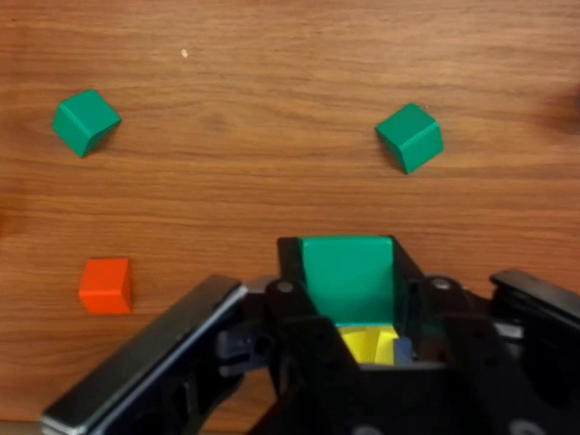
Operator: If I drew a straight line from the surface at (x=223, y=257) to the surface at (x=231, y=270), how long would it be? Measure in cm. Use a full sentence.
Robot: Taking depth into account, the surface at (x=223, y=257) and the surface at (x=231, y=270) are 1 cm apart.
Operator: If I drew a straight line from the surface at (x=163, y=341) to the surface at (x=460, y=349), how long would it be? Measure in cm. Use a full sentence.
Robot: Taking depth into account, the surface at (x=163, y=341) and the surface at (x=460, y=349) are 6 cm apart.
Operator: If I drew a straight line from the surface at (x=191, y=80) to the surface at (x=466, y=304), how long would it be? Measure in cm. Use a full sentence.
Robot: Taking depth into account, the surface at (x=191, y=80) and the surface at (x=466, y=304) are 25 cm apart.
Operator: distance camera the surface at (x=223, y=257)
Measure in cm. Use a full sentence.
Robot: The surface at (x=223, y=257) has a depth from the camera of 32 cm.
